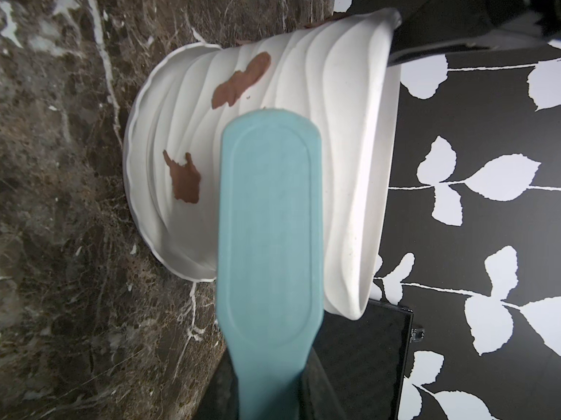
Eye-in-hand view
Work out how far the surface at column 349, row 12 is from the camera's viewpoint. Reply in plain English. Close to 60cm.
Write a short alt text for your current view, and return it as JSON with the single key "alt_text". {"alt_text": "A teal tool held against a white ridged container with brown marks, near a black and white leaf pattern"}
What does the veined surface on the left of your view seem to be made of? Marble or marble-look stone
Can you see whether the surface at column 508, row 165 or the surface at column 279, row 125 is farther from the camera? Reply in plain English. The surface at column 508, row 165 is deeper.
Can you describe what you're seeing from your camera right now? A white, ridged, bowl-like container with two brown marks lies in front of me, and a teal tool with a broad, rounded end reaches across it. They're over a dark brown surface with pale veins, and beside it is a black background patterned with white leaves. Black parts that may belong to the gripper show at the top and bottom edges.
